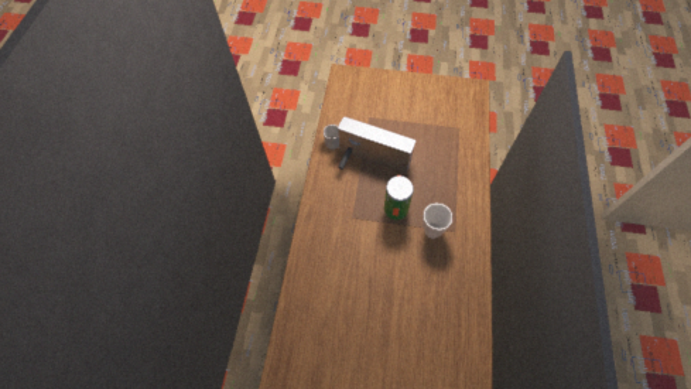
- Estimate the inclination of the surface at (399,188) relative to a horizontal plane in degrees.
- 1°
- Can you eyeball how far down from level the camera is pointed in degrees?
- 63°
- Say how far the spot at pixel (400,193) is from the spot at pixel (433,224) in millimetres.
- 153 millimetres
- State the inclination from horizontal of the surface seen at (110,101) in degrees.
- 90°
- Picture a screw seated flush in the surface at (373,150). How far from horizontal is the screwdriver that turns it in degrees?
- 0°
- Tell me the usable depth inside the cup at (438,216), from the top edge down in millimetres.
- 88 millimetres
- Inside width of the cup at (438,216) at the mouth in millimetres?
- 65 millimetres
